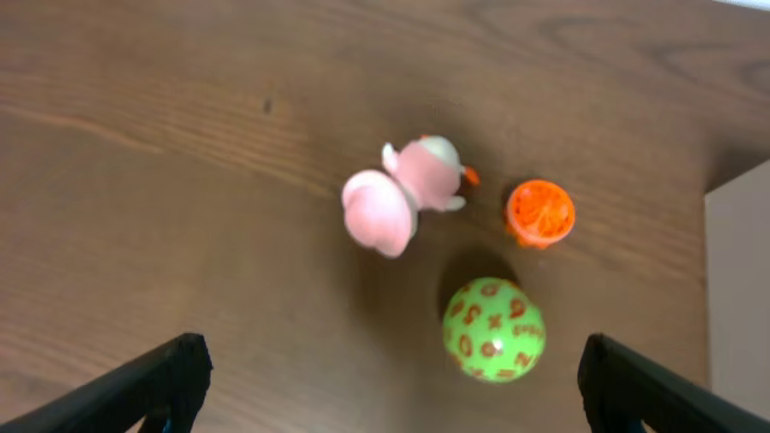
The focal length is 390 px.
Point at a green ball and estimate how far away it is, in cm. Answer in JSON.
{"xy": [493, 319], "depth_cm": 23.5}
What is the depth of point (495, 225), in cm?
32.8
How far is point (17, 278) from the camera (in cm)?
30.1
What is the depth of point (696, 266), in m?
0.319
